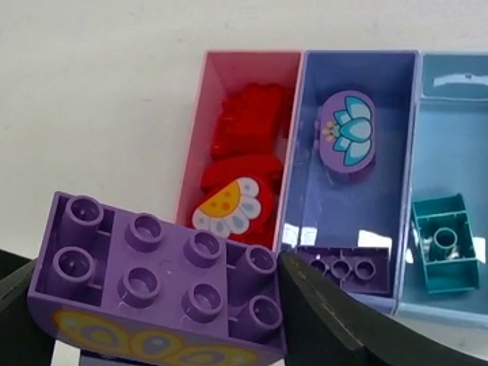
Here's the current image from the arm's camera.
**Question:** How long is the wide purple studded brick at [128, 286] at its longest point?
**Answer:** 59 mm

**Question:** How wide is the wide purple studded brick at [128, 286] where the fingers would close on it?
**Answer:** 34 mm

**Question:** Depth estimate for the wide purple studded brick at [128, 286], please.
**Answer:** 117 mm

